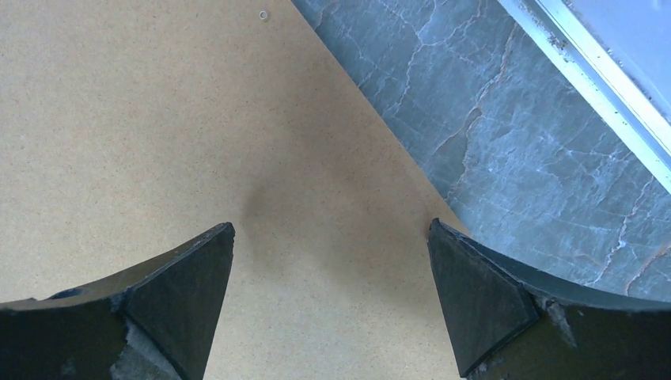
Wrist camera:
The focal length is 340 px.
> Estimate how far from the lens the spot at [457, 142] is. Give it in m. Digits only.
0.15
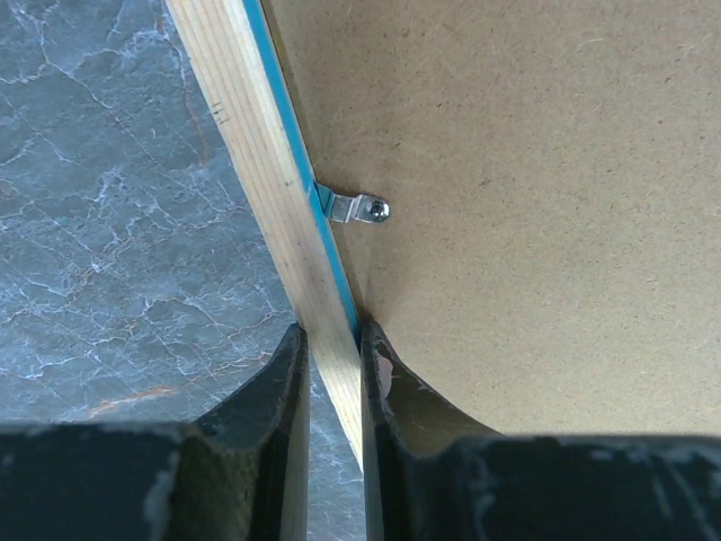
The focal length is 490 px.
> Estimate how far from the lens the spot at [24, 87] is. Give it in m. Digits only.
0.12
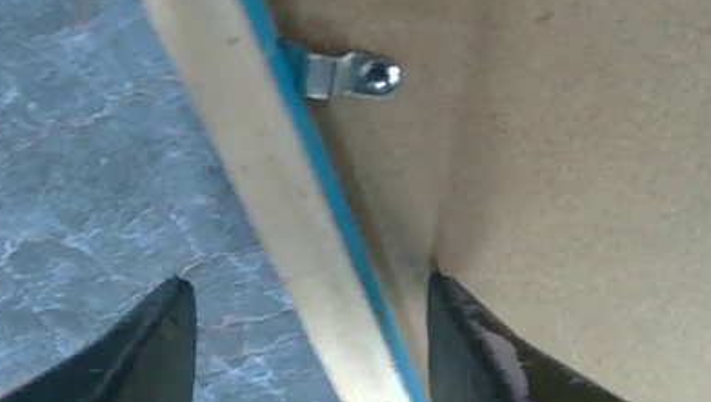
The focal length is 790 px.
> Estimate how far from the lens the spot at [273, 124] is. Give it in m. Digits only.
0.14
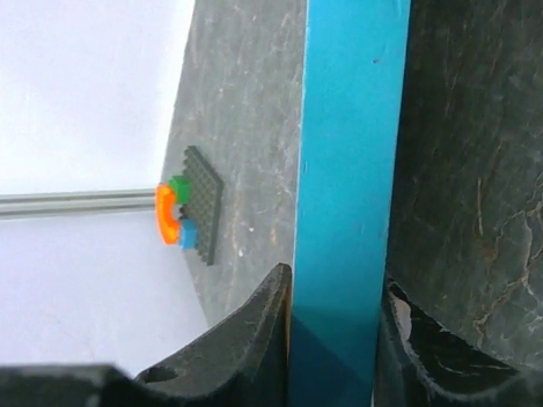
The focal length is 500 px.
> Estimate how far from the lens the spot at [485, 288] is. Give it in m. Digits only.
0.28
